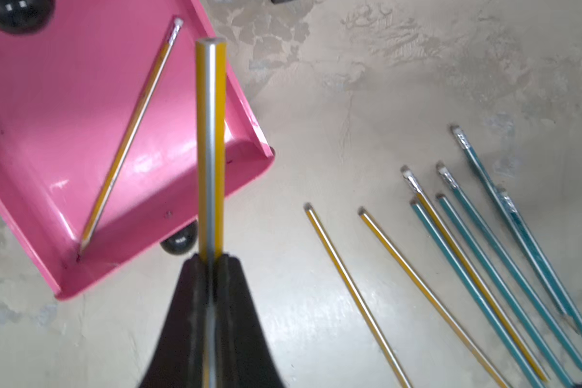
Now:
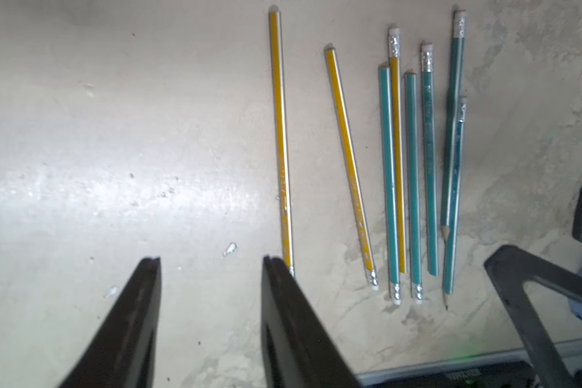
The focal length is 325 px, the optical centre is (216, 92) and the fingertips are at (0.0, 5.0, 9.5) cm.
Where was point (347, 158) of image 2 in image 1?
[422, 289]
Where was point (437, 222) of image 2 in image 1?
[553, 313]
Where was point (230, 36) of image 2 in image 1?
[284, 240]
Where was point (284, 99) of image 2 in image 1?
[344, 265]
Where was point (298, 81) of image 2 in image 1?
[350, 247]
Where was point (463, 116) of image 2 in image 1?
[512, 206]
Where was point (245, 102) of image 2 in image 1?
[316, 282]
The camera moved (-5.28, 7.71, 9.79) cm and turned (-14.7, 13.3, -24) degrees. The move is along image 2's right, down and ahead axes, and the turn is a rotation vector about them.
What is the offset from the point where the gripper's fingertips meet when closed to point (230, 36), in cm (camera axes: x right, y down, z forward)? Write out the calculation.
In image 1: (284, 240)
Lens distortion: small, but non-square pixels can throw off triangulation
Depth by eye ≈ 19.9 cm
Right of the camera ≈ 0.8 cm
Down from the camera ≈ -3.2 cm
From the fingertips = (right, down, depth) − fingertips = (0.8, -3.2, 19.9) − (0.0, 5.0, 9.5) = (0.8, -8.2, 10.4) cm
Is that point where the fingertips would close? no
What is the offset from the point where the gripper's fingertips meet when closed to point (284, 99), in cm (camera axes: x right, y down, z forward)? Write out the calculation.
In image 1: (344, 265)
Lens distortion: small, but non-square pixels can throw off triangulation
Depth by eye ≈ 21.5 cm
Right of the camera = (x − centre x) × depth / focal length = (284 − 216) × 21.5 / 325 = 4.5 cm
Down from the camera = (y − centre y) × depth / focal length = (99 − 92) × 21.5 / 325 = 0.5 cm
From the fingertips = (right, down, depth) − fingertips = (4.5, 0.5, 21.5) − (0.0, 5.0, 9.5) = (4.5, -4.5, 12.0) cm
Is that point where the fingertips would close? no
